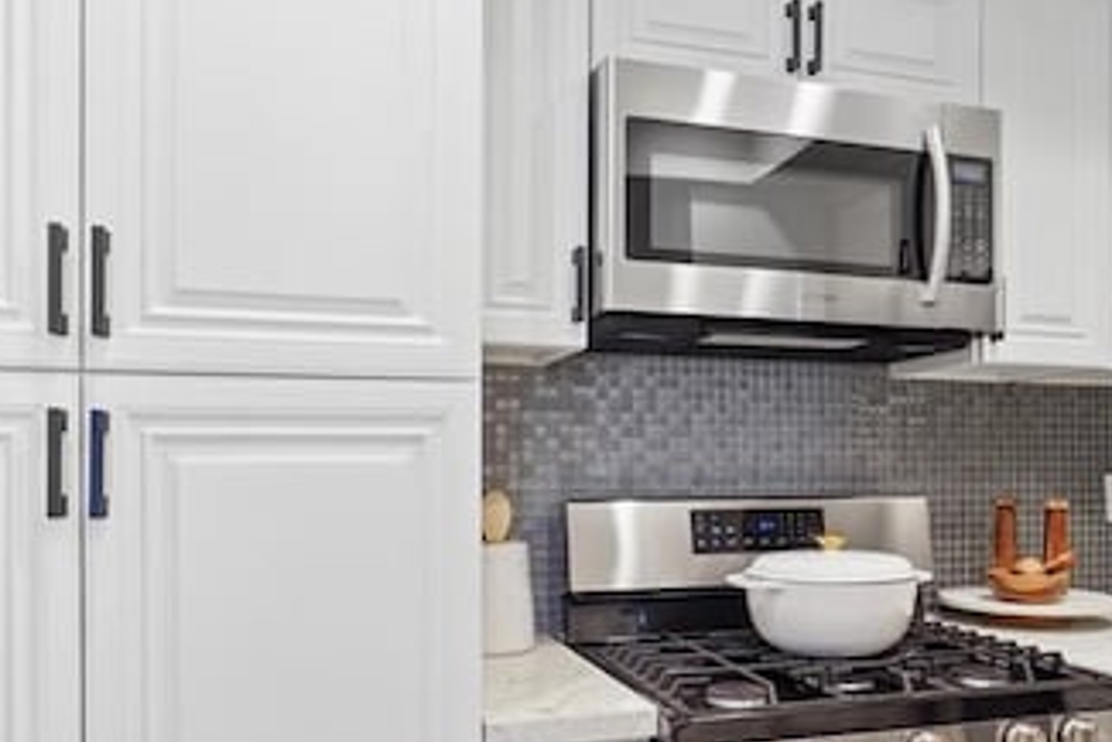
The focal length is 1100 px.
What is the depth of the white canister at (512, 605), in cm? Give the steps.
Edge pixels: (505, 540), (510, 655)
True size ≈ 19.8 cm
Size in the image = sqrt((510 - 505)^2 + (655 - 540)^2) = 115 px
Distance = focal length * true size / size in the image = 1100 * 19.8 / 115 = 189.4 cm
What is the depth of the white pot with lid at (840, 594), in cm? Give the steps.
Edge pixels: (728, 580), (929, 580)
True size ≈ 34.0 cm
Size in the image = 929 - 728 = 201 px
Distance = focal length * true size / size in the image = 1100 * 34.0 / 201 = 186.1 cm
